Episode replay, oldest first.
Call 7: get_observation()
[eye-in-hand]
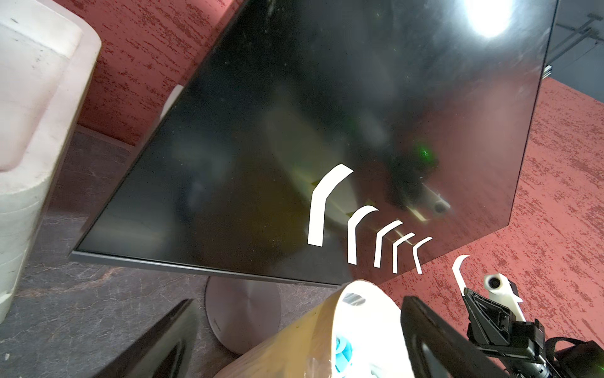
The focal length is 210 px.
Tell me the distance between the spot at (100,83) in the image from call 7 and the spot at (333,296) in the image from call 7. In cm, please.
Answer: 55.7
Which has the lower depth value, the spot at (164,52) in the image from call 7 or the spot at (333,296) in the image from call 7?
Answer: spot at (333,296) in the image from call 7
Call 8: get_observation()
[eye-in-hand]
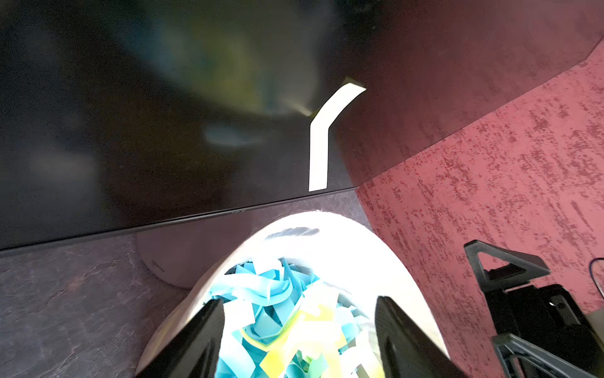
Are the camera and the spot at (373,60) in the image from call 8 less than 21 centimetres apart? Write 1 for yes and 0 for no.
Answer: 1
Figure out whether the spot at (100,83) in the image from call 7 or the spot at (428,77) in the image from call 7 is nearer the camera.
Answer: spot at (428,77) in the image from call 7
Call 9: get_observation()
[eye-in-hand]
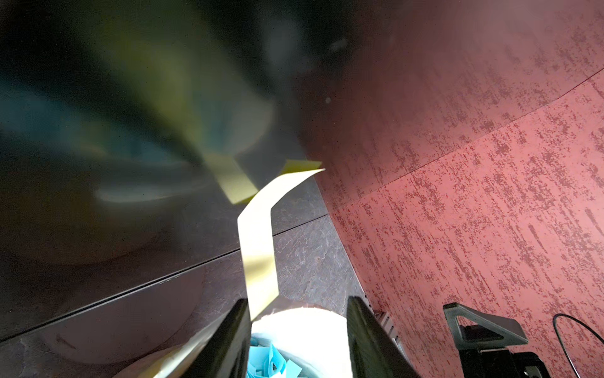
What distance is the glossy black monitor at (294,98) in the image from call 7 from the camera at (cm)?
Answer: 12.1
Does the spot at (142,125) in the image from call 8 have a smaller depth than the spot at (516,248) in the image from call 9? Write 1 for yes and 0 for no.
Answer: 1
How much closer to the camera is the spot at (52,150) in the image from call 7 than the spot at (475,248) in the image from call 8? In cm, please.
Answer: 8.6
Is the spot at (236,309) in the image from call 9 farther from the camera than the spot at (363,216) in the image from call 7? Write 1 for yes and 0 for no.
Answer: 0
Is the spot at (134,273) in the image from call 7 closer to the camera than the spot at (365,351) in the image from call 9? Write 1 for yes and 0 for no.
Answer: 0
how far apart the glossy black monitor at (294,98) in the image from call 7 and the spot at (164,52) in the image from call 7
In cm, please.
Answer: 43.0
